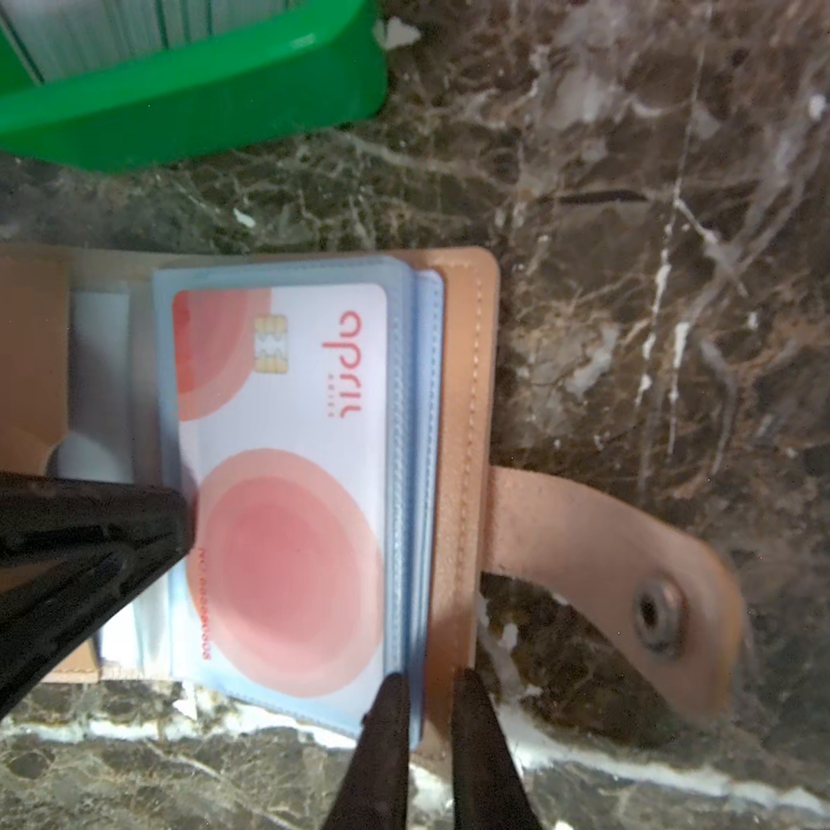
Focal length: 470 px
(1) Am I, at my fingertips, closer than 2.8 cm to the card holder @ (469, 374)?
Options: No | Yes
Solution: No
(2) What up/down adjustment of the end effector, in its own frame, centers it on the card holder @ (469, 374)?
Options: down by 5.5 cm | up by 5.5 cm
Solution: up by 5.5 cm
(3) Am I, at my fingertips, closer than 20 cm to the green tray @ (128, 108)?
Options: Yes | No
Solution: Yes
